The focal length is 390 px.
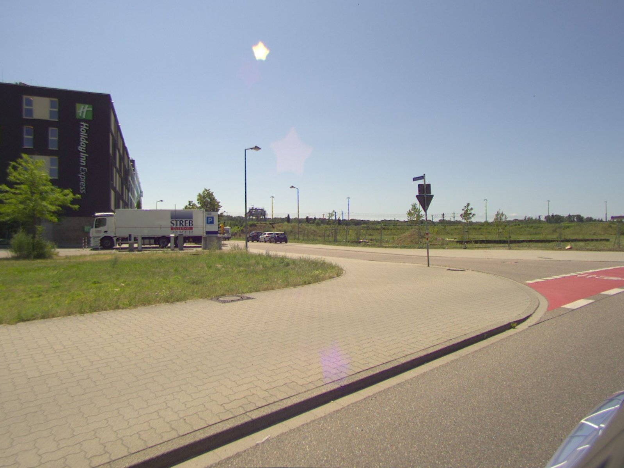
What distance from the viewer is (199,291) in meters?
7.91

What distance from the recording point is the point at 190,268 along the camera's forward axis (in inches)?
554

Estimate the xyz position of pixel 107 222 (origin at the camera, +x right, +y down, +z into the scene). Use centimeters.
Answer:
(-1742, -95, 3162)

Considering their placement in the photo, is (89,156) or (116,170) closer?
(89,156)

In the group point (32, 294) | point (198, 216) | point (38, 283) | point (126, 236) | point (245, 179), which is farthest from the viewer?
point (198, 216)

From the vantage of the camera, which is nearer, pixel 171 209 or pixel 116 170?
pixel 171 209

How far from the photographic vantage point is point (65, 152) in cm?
3951

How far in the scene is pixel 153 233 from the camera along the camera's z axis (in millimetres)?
32855

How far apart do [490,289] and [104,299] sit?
8932 mm

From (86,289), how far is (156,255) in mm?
13531

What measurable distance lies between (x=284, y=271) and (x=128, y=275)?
16.5 feet

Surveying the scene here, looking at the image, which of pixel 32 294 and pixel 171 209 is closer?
pixel 32 294

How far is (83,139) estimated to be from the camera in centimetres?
4010

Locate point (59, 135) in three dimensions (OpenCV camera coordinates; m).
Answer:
(-26.98, -10.07, 39.26)

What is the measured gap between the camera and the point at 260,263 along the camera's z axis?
16.3 meters

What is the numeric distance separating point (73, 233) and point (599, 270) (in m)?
43.8

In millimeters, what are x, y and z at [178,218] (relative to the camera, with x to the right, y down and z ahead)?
(-11894, -1315, 33672)

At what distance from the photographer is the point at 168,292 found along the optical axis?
7345 millimetres

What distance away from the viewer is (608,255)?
77.5ft

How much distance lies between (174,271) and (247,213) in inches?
555

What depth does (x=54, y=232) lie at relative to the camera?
1541 inches

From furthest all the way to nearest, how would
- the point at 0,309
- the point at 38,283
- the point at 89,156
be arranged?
the point at 89,156 > the point at 38,283 > the point at 0,309

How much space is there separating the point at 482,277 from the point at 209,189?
107 feet
